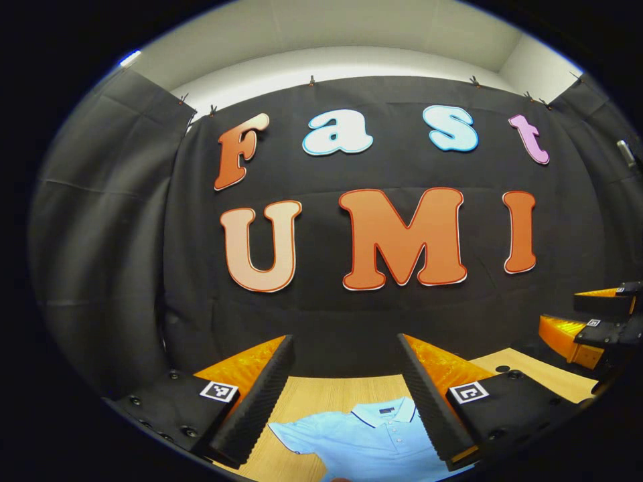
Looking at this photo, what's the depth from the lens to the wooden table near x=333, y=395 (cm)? 47.7
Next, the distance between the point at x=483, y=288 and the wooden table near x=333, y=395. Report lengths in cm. 57.7
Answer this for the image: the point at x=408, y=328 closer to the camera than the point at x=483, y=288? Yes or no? No.
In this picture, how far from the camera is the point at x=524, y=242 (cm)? 40.8
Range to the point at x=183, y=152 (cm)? 76.7
